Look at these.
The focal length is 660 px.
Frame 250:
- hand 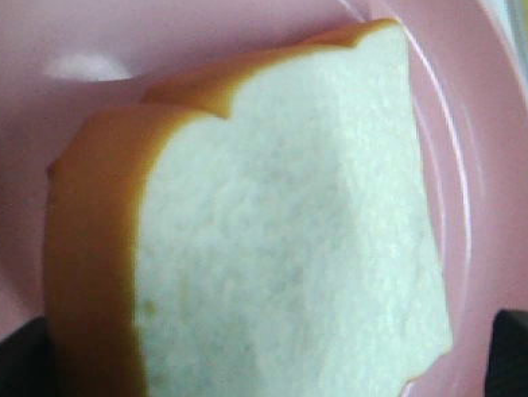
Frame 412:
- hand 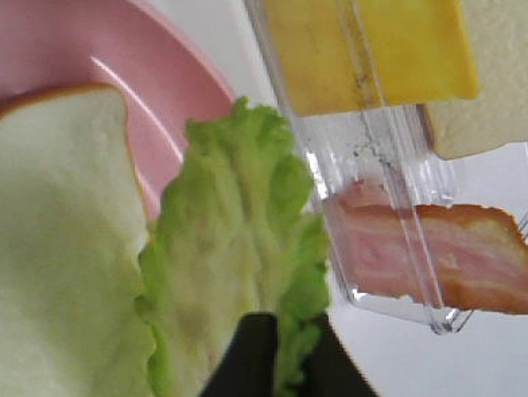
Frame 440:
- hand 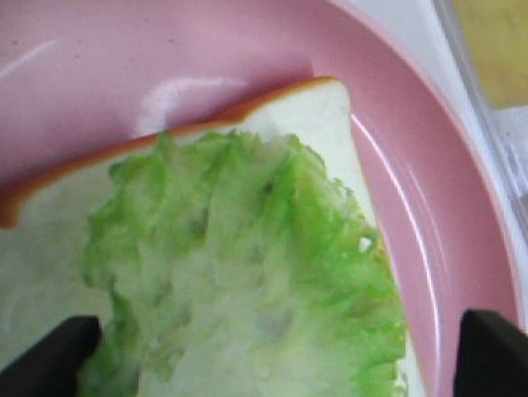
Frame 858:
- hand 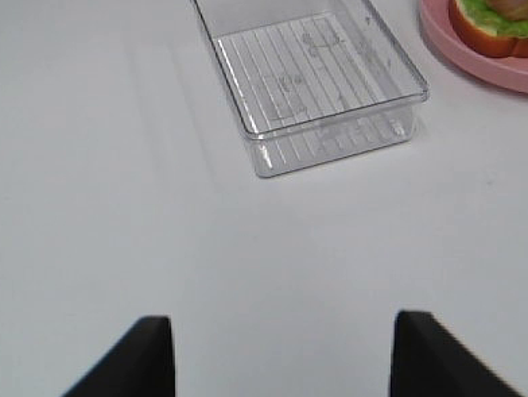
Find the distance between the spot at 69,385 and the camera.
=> 38.6 centimetres
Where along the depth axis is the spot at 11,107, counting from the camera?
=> 54.2 centimetres
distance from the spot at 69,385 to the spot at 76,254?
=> 9.1 centimetres
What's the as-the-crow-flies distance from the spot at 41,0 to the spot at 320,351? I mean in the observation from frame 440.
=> 10.2 centimetres
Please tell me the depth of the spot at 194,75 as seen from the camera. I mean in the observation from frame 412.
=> 19.9 centimetres
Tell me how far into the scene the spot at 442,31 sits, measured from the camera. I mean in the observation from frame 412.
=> 21.1 centimetres
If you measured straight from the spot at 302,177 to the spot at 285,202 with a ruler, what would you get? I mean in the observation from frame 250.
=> 0.7 centimetres
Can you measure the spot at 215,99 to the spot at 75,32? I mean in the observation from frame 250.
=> 5.9 centimetres
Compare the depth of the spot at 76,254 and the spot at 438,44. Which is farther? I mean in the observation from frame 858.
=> the spot at 438,44
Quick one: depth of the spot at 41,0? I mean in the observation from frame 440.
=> 14.2 centimetres
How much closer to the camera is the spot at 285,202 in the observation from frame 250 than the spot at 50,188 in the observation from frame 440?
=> 2.5 centimetres
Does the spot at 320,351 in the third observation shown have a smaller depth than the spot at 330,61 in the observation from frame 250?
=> no
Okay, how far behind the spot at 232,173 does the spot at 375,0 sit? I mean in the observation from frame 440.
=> 8.5 centimetres
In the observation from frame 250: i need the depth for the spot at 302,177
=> 12.6 centimetres
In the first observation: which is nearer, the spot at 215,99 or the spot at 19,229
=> the spot at 215,99
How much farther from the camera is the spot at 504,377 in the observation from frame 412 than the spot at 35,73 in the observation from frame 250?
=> 27.5 centimetres
